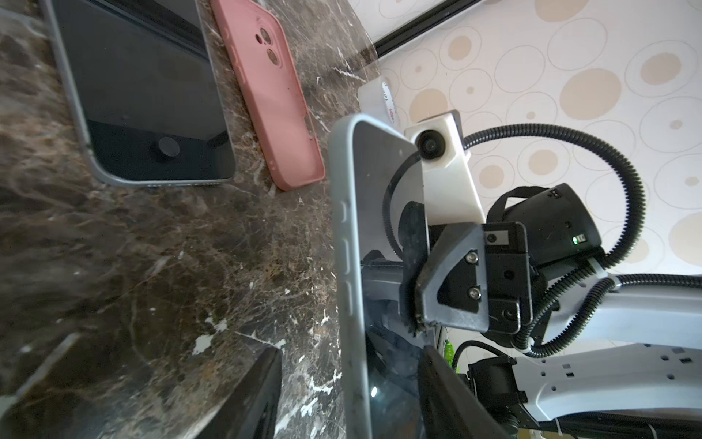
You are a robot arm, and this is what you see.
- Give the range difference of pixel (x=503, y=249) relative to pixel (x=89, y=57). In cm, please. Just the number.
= 6.8
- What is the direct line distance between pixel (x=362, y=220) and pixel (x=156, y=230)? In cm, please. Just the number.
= 10.2
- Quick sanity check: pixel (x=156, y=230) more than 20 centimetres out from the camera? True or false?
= false
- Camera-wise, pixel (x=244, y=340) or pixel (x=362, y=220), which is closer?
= pixel (x=362, y=220)
